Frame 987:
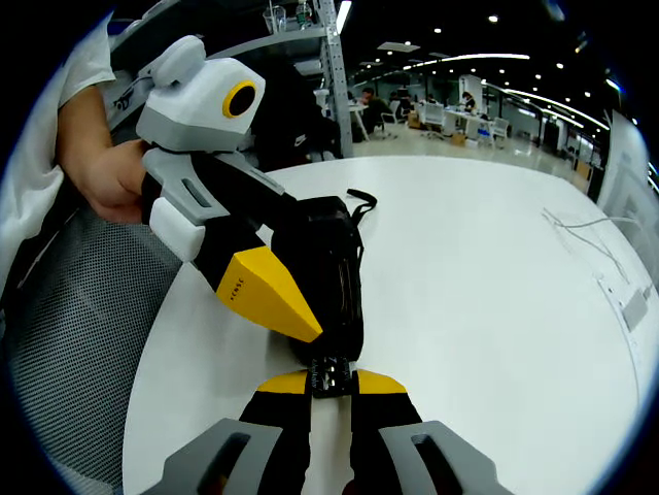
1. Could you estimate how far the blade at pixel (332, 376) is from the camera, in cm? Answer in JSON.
{"result_cm": 10.7}
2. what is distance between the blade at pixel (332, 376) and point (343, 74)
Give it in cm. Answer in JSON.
{"result_cm": 103.7}
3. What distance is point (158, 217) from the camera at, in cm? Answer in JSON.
{"result_cm": 7.5}
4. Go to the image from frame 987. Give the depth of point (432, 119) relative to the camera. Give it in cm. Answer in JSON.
{"result_cm": 321.2}
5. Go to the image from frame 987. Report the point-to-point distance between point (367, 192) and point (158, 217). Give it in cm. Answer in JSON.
{"result_cm": 30.3}
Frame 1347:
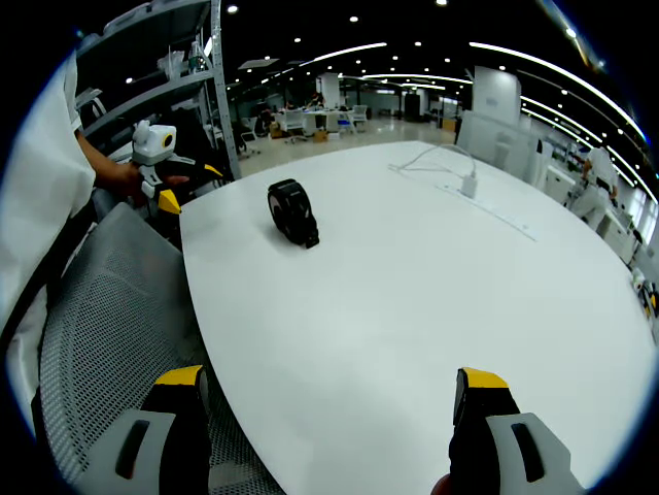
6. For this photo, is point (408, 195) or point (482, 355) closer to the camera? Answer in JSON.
{"result": "point (482, 355)"}
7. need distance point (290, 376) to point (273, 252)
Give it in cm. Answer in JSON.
{"result_cm": 18.0}
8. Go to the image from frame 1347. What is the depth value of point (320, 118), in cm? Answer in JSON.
{"result_cm": 361.8}
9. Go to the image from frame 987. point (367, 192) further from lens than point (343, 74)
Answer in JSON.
{"result": false}
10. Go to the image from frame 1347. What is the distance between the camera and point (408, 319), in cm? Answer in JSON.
{"result_cm": 21.0}
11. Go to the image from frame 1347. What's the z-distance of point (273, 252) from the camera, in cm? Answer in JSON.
{"result_cm": 30.2}
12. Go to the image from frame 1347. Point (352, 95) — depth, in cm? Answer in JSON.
{"result_cm": 437.0}
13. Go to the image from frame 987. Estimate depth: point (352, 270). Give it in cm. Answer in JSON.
{"result_cm": 12.2}
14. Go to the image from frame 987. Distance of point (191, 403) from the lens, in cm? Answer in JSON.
{"result_cm": 11.3}
